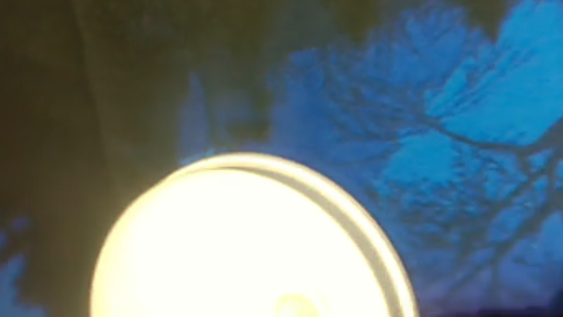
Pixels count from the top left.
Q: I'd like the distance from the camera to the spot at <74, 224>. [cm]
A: From the lens, the spot at <74, 224> is about 34.9 centimetres away.
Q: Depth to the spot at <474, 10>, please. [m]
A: The spot at <474, 10> appears at a camera distance of 0.251 metres.
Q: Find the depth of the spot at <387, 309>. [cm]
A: From the viewpoint of this photo, the spot at <387, 309> is 26.0 centimetres away.
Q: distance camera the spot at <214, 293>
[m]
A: From where the picture was taken, the spot at <214, 293> is about 0.283 metres away.
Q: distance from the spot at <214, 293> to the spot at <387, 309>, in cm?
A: The distance of the spot at <214, 293> from the spot at <387, 309> is about 6.7 centimetres.
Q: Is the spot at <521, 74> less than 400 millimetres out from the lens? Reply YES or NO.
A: YES
